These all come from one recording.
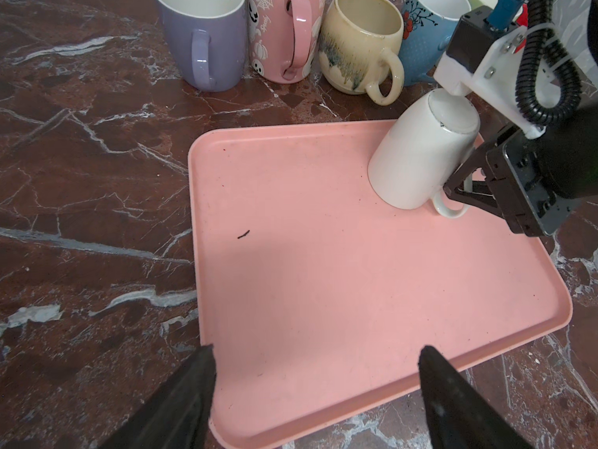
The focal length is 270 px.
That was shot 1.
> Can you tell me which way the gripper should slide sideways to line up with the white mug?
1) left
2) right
2
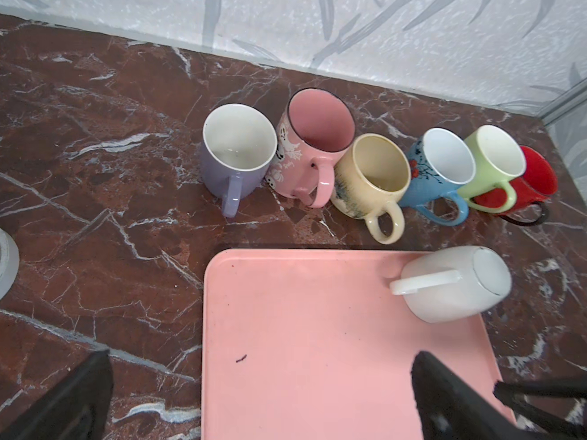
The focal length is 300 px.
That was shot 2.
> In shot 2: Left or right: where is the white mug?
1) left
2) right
2
